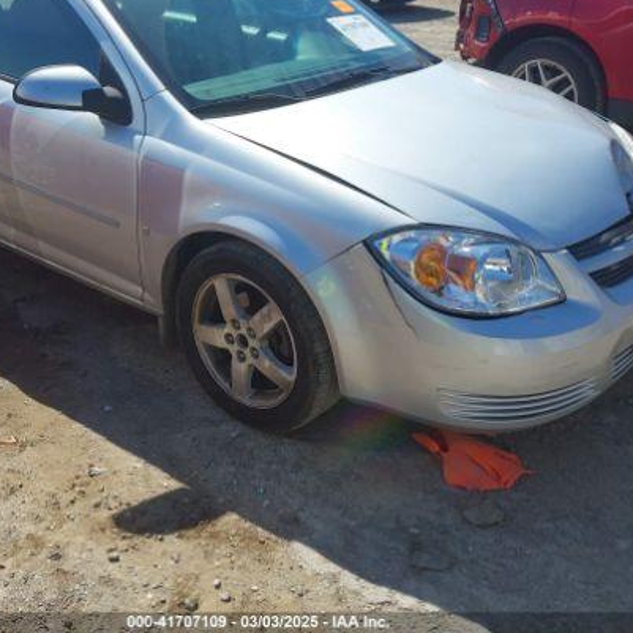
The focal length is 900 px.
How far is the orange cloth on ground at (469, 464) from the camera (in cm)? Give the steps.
Edge pixels: (415, 441), (527, 469)
Physical span ≈ 37.5 cm
Span in pixels = sqrt((527 - 415)^2 + (469 - 441)^2) = 115 px
Depth = focal length * physical span / span in pixels = 900 * 37.5 / 115 = 293.5 cm
